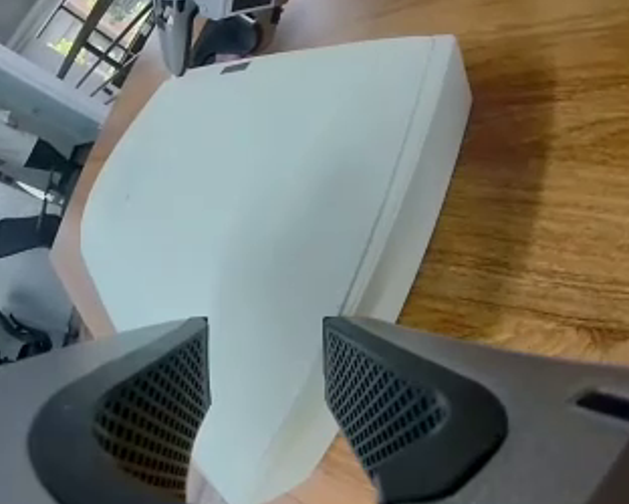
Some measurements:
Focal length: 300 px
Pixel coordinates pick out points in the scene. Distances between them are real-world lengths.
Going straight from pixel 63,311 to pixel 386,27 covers 3.349 metres.
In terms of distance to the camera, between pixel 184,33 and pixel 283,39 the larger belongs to pixel 283,39.
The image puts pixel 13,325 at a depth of 1.694 metres.
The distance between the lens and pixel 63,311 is 2.378 metres.
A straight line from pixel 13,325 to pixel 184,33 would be 2.715 metres long.
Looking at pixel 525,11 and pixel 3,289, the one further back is pixel 3,289.
